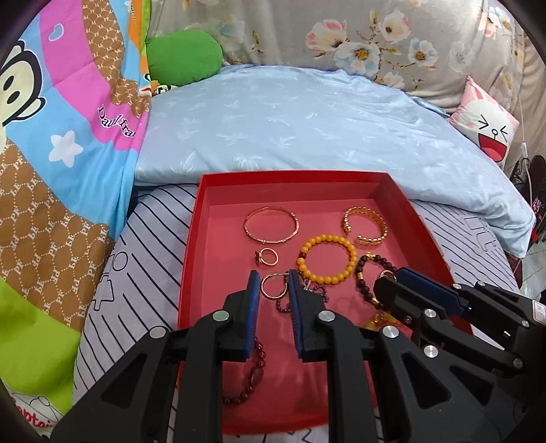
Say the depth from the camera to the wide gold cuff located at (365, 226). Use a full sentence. From the lens, the wide gold cuff located at (365, 226) is about 24.7 centimetres away.
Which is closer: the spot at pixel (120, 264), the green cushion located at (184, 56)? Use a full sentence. Of the spot at pixel (120, 264) and the green cushion located at (184, 56), the camera is closer to the spot at pixel (120, 264).
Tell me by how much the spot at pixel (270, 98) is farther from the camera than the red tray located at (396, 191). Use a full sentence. The offset in depth of the spot at pixel (270, 98) relative to the red tray located at (396, 191) is 22.8 centimetres.
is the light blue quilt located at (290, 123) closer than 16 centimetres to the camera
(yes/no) No
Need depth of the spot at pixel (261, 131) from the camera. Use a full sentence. In this image, the depth of the spot at pixel (261, 131) is roughly 32.7 centimetres.
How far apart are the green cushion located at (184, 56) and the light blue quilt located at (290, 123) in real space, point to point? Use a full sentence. A string stretched from the green cushion located at (184, 56) to the light blue quilt located at (290, 123) would measure 59.2 centimetres.
